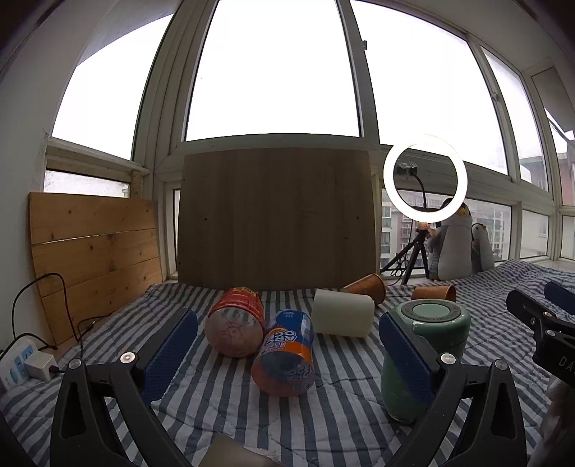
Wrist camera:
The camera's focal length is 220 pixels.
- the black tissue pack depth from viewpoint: Not in view
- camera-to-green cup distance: 0.121 m
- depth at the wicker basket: Not in view
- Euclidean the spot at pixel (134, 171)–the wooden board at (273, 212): 0.438 m
